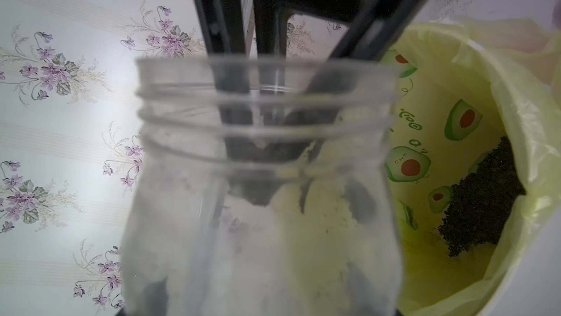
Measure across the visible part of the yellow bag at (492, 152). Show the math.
Real span ≈ 17.3 cm
Opposite edges: (488, 21), (498, 285)
Apparent span = √((498 - 488)² + (285 - 21)²) = 264 px
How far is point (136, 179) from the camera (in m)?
0.468
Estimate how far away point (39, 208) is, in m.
0.416
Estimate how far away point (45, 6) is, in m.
0.423
